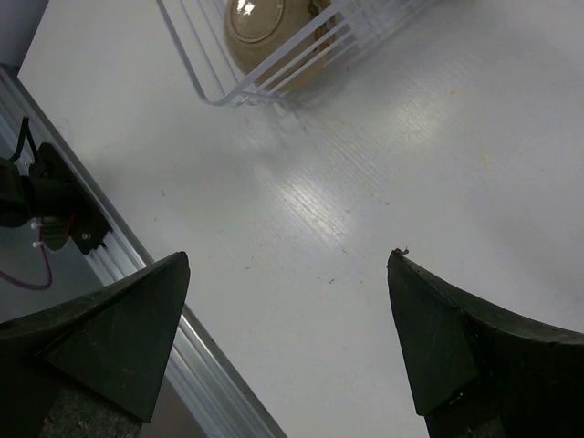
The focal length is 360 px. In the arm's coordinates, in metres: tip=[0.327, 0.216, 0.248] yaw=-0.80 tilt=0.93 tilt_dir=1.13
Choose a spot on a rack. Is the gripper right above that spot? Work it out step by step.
Rack: pixel (363, 22)
Where the gripper would land: (396, 229)
Error right in the picture ≈ -0.033 m
Error up in the picture ≈ 0.210 m
Picture right, in the arm's axes = (cos(yaw), sin(yaw)) = (cos(-0.80), sin(-0.80)) = (0.697, -0.717)
Picture up, in the arm's axes = (-sin(yaw), cos(yaw)) = (0.717, 0.697)
Move = error right × picture right + error up × picture up = -0.033 × (0.697, -0.717) + 0.210 × (0.717, 0.697) = (0.128, 0.170) m
Goal = tip + move = (0.327, 0.216) + (0.128, 0.170) = (0.455, 0.386) m
Distance to move = √(0.128² + 0.170²) = 0.213 m
Lined up (within 0.02 m)? 0.213 ≥ 0.02, so no
